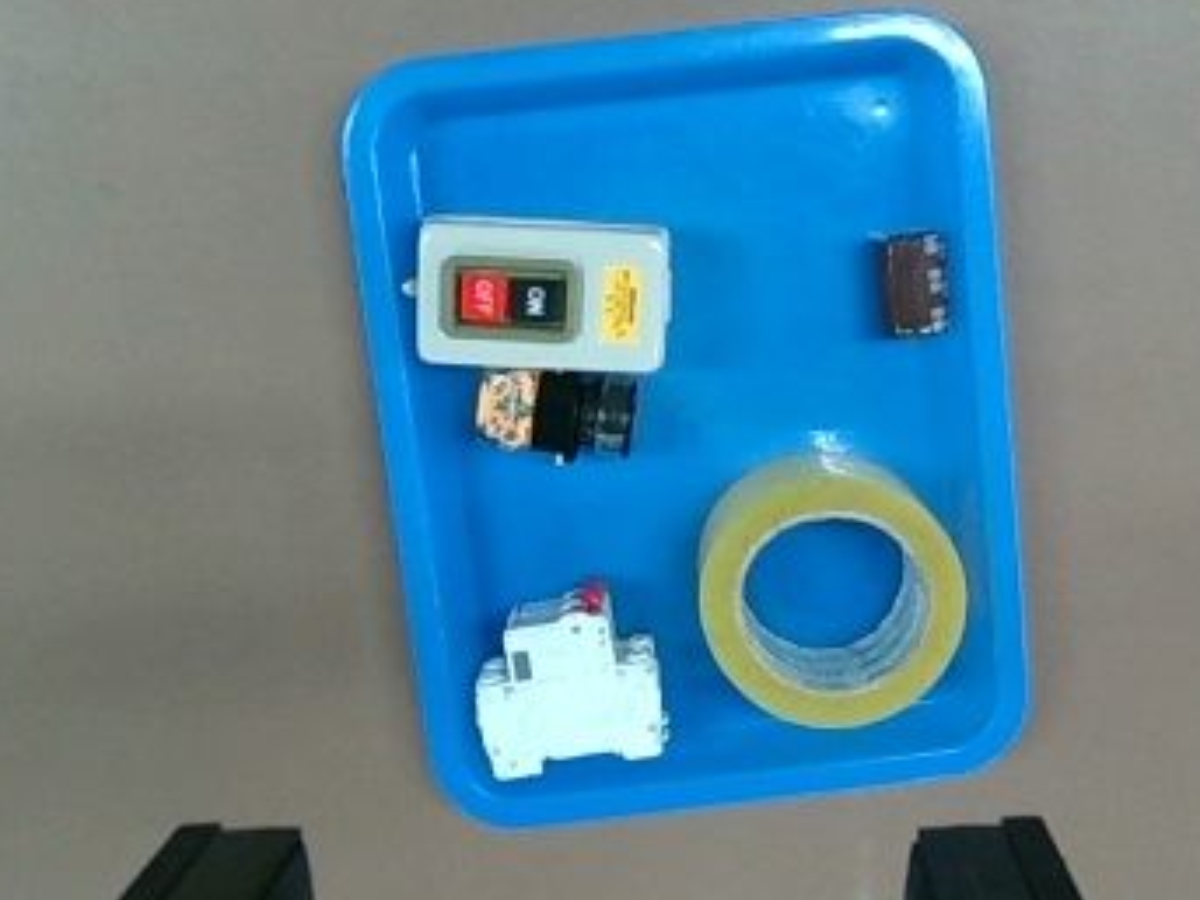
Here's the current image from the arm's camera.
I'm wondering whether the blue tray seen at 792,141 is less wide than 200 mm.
no

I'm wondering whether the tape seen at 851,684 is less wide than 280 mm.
yes

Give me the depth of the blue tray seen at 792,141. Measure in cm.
58.3 cm

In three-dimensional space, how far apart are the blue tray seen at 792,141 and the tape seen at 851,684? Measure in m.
0.234 m

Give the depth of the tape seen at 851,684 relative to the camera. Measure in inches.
22.9 in

